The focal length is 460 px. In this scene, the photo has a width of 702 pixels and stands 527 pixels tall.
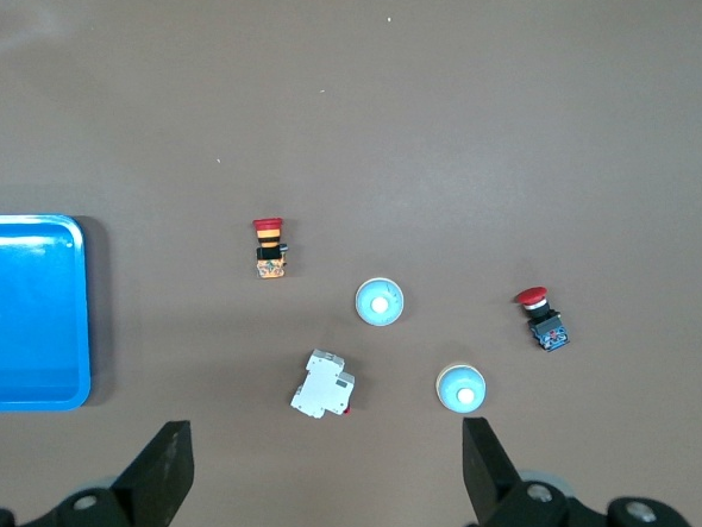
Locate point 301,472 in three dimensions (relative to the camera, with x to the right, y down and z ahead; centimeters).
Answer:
(-6.8, 29.1, 63.9)

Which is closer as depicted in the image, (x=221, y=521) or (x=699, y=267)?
(x=699, y=267)

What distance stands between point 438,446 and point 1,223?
0.649 m

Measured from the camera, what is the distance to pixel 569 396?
0.614m

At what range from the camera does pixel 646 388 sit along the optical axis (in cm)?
60.8

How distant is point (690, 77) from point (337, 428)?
25.79 inches

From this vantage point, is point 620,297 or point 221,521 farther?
point 221,521

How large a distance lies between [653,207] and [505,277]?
0.214 metres

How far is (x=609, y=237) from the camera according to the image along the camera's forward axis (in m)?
0.599

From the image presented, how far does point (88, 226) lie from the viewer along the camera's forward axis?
63.3 cm

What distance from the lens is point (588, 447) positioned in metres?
0.617

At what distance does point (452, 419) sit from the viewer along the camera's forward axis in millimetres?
625

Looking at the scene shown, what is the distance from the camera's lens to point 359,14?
23.57 inches

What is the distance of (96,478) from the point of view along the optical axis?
0.655 m

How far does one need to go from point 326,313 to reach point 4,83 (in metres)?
0.541

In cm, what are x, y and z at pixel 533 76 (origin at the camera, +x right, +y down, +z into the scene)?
(23.8, -24.4, 59.2)

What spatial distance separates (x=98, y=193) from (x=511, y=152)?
559mm

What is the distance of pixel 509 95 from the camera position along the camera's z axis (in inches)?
23.41

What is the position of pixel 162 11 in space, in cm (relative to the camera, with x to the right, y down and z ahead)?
(-25.2, -33.8, 61.2)

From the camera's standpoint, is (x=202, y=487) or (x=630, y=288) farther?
(x=202, y=487)

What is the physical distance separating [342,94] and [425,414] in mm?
444
